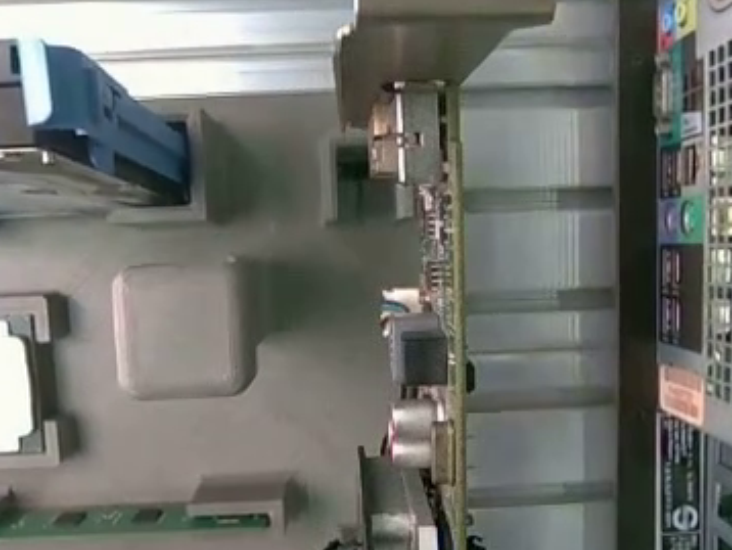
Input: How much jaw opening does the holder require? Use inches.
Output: 1.2 inches
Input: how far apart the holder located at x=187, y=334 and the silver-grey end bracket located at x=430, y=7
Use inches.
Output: 3.6 inches
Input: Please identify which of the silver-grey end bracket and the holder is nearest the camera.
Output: the silver-grey end bracket
